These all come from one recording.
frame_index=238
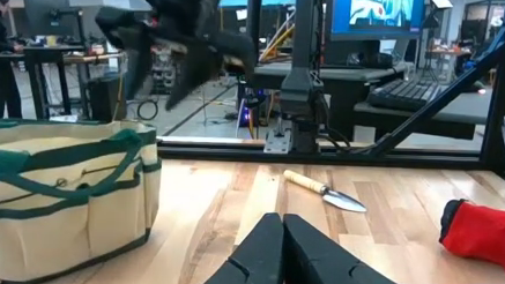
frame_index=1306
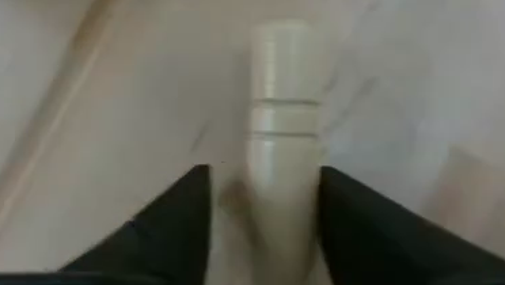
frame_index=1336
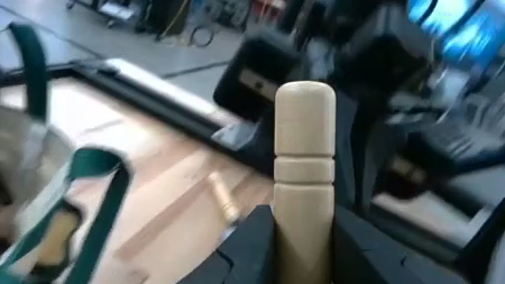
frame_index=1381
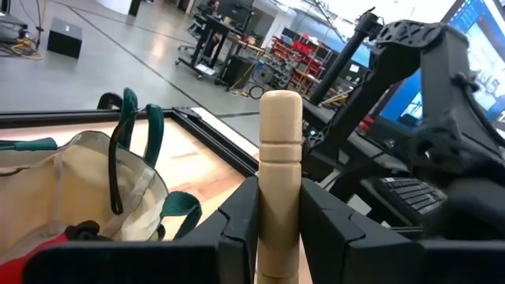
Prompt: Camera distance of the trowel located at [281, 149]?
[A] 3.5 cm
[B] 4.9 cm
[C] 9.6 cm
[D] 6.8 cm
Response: C

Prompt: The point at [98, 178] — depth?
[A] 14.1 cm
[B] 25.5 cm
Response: B

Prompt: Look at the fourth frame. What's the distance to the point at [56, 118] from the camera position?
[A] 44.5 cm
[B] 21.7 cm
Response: A

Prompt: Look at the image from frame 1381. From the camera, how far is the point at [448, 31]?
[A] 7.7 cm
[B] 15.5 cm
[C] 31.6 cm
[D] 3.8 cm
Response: C

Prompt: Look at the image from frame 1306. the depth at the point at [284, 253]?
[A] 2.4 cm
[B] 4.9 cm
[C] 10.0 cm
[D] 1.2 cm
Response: C

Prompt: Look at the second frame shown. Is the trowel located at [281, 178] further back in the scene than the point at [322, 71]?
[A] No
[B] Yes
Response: A

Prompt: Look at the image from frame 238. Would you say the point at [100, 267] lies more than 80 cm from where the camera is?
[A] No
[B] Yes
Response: A

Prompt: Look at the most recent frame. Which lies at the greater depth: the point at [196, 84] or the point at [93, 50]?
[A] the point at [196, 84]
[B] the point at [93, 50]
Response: A

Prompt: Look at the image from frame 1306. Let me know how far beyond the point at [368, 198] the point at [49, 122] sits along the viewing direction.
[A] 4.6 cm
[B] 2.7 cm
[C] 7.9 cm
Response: B

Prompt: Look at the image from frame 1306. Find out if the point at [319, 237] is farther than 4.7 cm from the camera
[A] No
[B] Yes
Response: B

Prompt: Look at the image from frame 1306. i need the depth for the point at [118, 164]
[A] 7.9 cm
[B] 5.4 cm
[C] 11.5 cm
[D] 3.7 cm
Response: C

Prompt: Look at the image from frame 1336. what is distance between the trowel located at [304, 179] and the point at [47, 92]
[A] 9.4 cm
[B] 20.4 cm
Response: B

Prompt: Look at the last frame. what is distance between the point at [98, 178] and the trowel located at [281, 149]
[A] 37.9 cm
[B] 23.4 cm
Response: B

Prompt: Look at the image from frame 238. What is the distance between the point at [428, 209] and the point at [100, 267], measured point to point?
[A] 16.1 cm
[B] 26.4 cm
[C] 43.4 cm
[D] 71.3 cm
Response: C

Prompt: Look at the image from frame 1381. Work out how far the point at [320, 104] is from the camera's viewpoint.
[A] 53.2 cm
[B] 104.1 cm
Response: B

